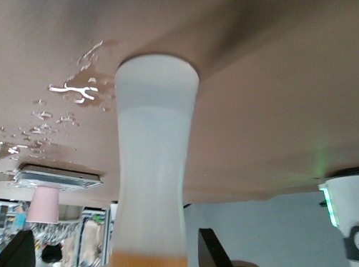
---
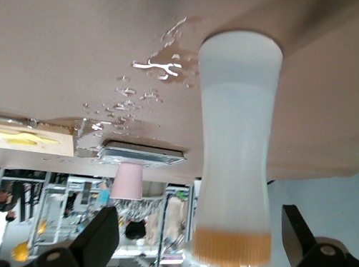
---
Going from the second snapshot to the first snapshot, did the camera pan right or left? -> right
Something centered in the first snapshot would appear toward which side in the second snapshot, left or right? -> right
